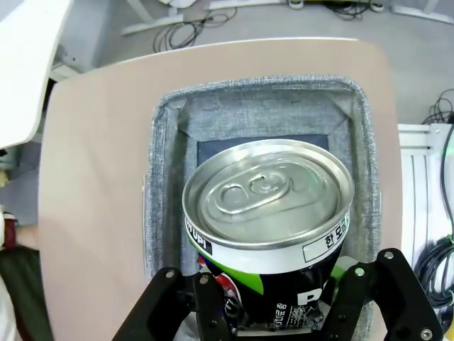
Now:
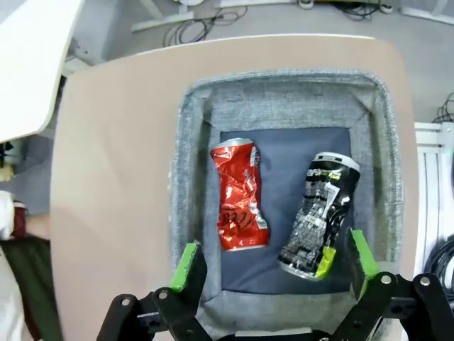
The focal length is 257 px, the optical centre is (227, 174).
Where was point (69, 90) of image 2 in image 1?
[54, 100]
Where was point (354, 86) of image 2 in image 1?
[331, 92]
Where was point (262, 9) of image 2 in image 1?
[251, 10]
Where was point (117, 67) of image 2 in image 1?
[99, 76]
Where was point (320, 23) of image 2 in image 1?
[310, 23]
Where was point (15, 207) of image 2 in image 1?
[5, 219]
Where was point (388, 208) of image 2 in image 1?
[365, 219]
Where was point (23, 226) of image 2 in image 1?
[14, 238]
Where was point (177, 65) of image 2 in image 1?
[156, 73]
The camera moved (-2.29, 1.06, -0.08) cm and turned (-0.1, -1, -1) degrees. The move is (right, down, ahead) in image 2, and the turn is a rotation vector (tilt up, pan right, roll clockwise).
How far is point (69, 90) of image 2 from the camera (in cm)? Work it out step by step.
Same point in image 1: (54, 100)
Lens distortion: too large to triangulate
Estimated depth ≈ 41.7 cm
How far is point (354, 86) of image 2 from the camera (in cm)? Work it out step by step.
Same point in image 1: (331, 92)
Lens distortion: too large to triangulate
Estimated depth ≈ 24.3 cm
